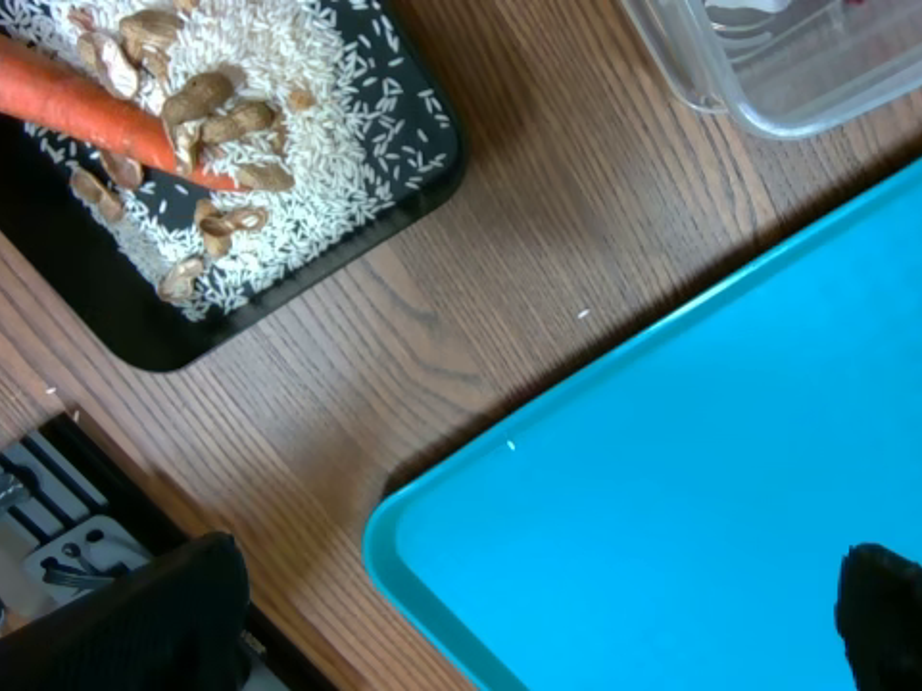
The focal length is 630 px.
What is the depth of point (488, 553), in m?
0.356
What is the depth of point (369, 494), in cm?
34.5
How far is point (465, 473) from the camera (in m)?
0.338
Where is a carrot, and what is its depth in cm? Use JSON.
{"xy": [6, 77], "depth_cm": 24.7}
